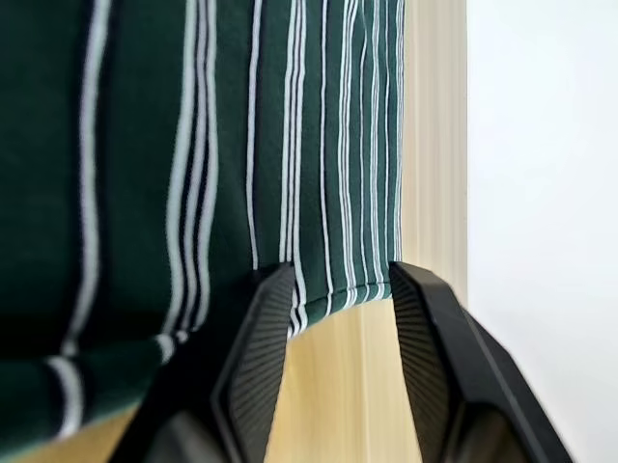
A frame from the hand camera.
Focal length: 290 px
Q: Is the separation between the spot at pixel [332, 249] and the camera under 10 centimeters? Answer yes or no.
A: No
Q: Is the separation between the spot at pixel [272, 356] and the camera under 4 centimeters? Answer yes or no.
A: No
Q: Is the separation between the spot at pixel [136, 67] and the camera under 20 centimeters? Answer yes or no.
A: Yes
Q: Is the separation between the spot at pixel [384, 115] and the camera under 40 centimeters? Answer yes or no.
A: Yes
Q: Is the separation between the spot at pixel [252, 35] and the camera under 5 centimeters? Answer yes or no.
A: No
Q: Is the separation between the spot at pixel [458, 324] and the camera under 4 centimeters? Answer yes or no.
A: No
